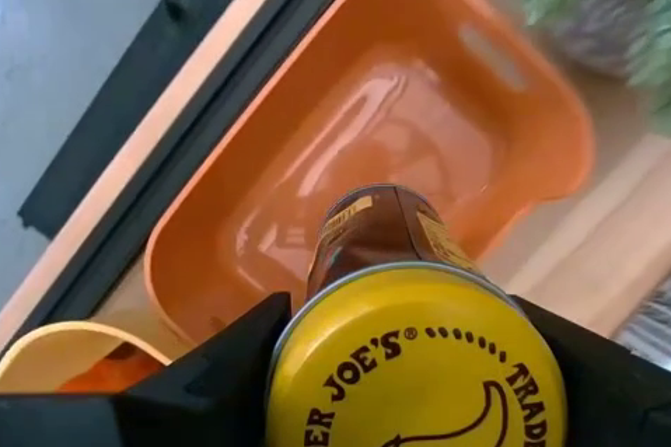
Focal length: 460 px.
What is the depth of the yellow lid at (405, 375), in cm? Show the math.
Real span ≈ 4.3 cm
Edge pixels: (273, 375), (561, 375)
Span in pixels = 561 - 273 = 288 px
Depth = focal length · real span / span in pixels = 460 · 4.3 / 288 = 6.9 cm
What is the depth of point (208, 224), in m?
0.198
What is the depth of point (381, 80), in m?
0.206
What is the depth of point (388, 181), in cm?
21.4
